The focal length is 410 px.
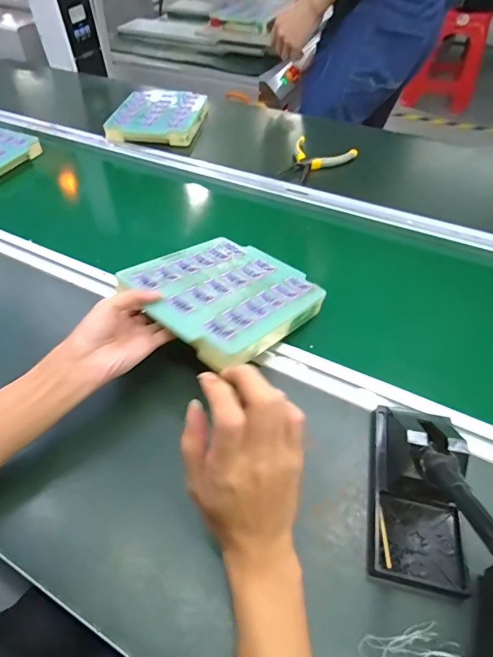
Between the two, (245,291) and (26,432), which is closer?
(26,432)

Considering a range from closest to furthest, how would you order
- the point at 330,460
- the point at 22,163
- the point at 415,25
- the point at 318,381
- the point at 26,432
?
the point at 26,432 < the point at 330,460 < the point at 318,381 < the point at 22,163 < the point at 415,25

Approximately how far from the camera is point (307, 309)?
50.0 centimetres

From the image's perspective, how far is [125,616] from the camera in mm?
311

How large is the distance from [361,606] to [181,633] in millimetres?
144

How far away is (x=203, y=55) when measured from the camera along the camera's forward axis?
1.274 m

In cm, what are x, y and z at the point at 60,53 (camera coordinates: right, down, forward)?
(-52.5, -76.6, 114.1)

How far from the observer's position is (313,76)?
0.975m

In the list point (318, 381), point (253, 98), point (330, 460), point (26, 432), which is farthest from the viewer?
point (253, 98)

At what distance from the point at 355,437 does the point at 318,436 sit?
0.038 metres

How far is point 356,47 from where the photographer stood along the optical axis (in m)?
0.914

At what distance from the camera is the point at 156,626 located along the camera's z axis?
0.992 ft

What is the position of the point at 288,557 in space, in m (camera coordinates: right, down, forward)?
(0.030, 0.168, 0.291)

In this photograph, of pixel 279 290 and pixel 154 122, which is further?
pixel 154 122

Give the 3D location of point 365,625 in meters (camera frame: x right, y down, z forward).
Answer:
(0.091, 0.230, 0.312)

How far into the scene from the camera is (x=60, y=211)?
175.7cm

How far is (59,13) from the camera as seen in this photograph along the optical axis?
1.070 metres

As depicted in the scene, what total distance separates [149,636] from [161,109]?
0.915 metres

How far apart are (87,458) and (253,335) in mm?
225

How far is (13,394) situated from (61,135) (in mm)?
715

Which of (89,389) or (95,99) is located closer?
(89,389)

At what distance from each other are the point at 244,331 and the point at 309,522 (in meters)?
0.194

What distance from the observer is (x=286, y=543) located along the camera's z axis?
296 millimetres
